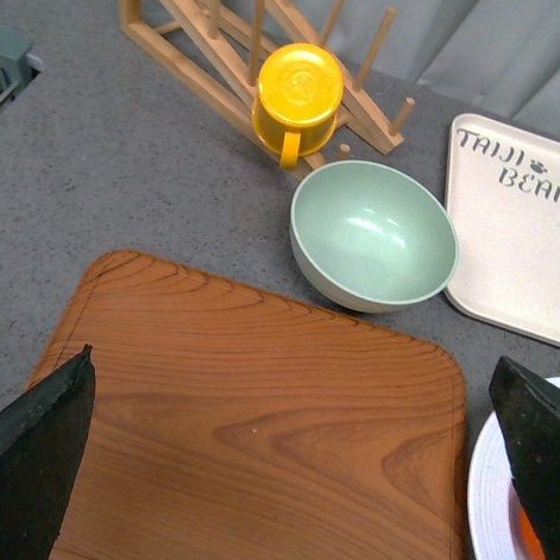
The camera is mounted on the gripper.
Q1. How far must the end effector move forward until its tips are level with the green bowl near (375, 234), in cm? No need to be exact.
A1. 31 centimeters.

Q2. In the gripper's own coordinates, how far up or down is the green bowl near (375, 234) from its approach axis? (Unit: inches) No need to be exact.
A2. 4 inches down.

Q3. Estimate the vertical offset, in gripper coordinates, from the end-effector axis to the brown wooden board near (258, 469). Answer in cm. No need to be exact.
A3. 19 centimeters down.

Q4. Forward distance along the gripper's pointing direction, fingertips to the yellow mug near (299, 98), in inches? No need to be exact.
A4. 12 inches.

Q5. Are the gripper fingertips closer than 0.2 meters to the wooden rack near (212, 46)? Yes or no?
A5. No.

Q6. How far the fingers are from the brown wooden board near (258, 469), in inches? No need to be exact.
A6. 9 inches.

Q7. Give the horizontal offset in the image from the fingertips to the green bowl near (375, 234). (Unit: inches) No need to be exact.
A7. 4 inches right.

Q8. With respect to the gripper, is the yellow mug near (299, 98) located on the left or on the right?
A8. Right.

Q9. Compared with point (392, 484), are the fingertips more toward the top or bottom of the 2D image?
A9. Top.

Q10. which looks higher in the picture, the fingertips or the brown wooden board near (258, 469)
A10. The fingertips.

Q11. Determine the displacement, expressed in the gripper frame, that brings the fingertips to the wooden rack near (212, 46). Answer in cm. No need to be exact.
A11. 4 centimeters left, 4 centimeters up and 41 centimeters forward.

